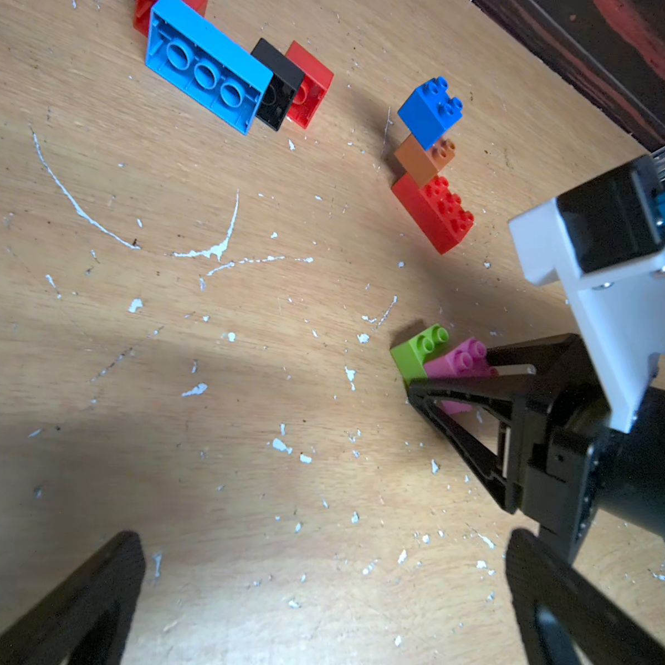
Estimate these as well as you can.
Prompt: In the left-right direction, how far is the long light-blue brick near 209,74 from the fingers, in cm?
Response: 6.1 to the left

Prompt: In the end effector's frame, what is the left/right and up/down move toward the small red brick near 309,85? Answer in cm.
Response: 0.4 to the left, 11.5 up

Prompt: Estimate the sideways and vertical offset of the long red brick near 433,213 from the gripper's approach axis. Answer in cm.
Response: 8.8 to the right, 3.9 up

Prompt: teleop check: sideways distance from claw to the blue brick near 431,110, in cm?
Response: 7.5 to the right

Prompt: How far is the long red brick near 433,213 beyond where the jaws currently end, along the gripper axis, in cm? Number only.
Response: 22.6

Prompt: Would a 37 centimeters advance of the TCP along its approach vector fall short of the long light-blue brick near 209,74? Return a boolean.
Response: False

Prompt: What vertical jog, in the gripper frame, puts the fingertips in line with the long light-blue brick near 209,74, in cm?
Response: 11.7 up

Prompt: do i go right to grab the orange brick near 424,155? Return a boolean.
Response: True

